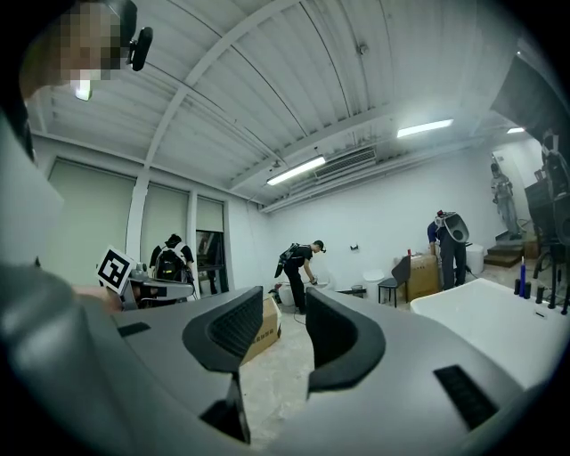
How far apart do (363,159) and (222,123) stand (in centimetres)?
250.6

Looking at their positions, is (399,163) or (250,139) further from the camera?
(399,163)

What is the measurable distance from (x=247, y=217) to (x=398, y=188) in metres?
3.694

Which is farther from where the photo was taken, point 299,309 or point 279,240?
point 279,240

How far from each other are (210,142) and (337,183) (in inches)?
102.59

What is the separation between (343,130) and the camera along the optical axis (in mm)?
1631

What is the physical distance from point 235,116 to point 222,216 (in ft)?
7.067

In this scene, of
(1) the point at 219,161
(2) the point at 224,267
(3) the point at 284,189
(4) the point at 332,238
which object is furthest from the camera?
(3) the point at 284,189

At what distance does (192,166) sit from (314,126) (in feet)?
7.335

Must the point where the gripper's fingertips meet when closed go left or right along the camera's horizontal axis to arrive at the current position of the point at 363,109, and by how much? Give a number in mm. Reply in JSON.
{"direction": "right", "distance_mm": 1120}

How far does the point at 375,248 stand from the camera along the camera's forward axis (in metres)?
2.610

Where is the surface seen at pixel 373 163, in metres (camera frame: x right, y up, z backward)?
(1.767, 1.224, -2.372)

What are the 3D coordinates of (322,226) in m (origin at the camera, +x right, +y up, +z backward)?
(0.885, -0.087, -3.299)

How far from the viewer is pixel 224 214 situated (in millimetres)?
2993

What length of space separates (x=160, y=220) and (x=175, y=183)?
27.94 inches

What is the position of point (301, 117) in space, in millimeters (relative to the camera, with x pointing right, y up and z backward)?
(199, 1486, -1611)

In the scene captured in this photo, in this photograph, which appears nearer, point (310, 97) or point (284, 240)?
point (310, 97)

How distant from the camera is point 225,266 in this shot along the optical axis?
273.7 centimetres

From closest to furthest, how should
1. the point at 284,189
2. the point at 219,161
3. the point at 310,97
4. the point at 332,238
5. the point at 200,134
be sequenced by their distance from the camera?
the point at 310,97, the point at 200,134, the point at 219,161, the point at 332,238, the point at 284,189

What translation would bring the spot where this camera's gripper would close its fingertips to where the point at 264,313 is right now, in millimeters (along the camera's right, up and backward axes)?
(-256, -1011, -1315)

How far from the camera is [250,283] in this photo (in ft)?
9.558

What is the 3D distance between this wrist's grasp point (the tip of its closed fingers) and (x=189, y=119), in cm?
223.3

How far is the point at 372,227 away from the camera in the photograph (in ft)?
8.861

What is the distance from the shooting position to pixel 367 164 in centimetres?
241.2

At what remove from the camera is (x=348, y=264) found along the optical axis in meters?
2.854

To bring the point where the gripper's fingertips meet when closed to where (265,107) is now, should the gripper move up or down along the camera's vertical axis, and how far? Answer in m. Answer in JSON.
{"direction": "up", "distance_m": 1.521}

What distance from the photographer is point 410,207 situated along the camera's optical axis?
2317 mm
